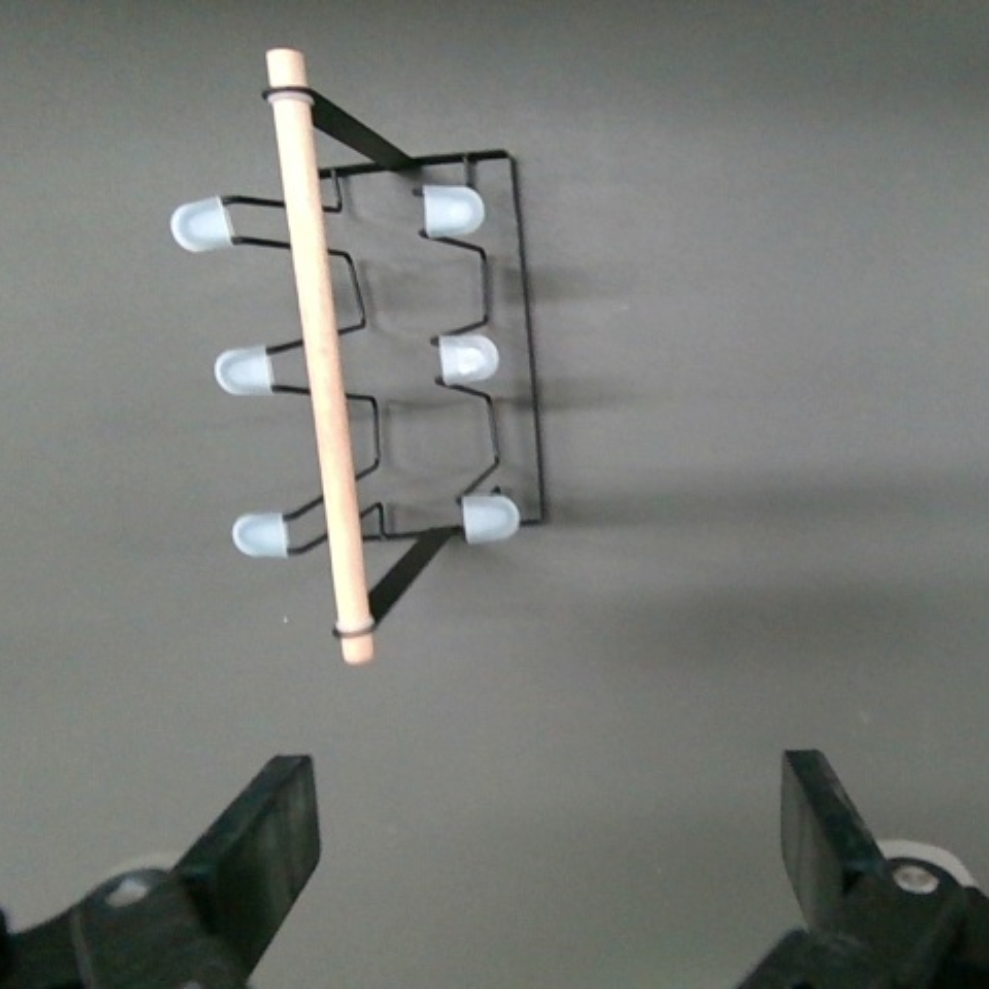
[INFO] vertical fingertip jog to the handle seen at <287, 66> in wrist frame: up: 21.6 cm
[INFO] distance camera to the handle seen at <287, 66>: 30.2 cm
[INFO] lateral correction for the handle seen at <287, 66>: left
